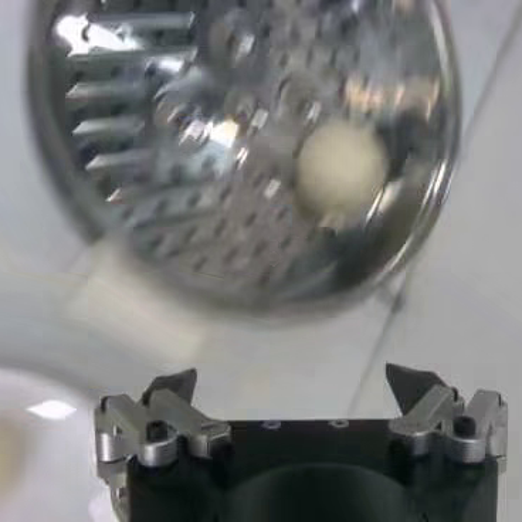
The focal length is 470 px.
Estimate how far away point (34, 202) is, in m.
0.420
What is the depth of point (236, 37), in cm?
34.5
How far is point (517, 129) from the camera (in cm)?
60.7
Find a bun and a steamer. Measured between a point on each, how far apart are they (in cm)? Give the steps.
Bun: at (342, 165), depth: about 33.9 cm
Steamer: at (170, 185), depth: about 32.9 cm
Difference across the image: about 12.3 cm
Depth difference = 33.9 - 32.9 = 1.0 cm
Straight-line distance = sqrt(difference across the image^2 + depth difference^2) = sqrt(12.3^2 + 1.0^2) = 12.3 cm
